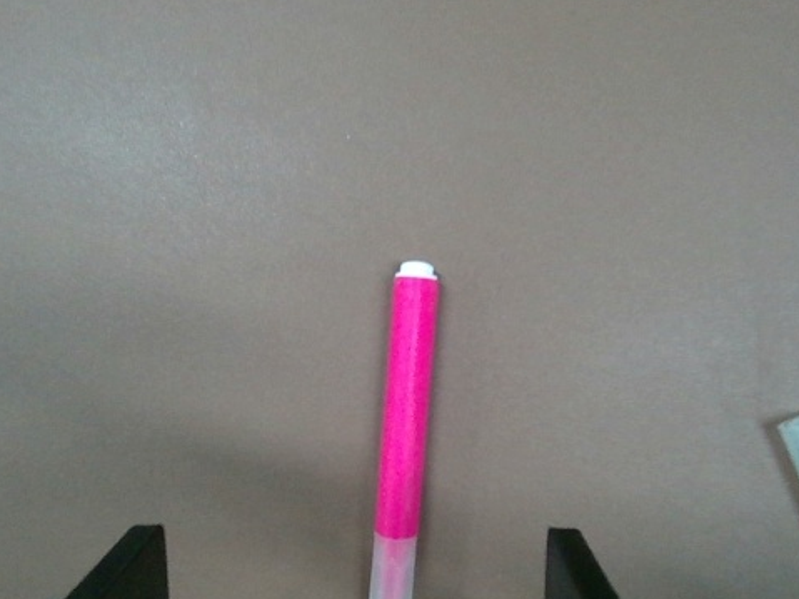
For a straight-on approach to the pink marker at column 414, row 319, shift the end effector 1.6 cm right and 5.8 cm up.
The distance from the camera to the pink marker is 22.7 cm.
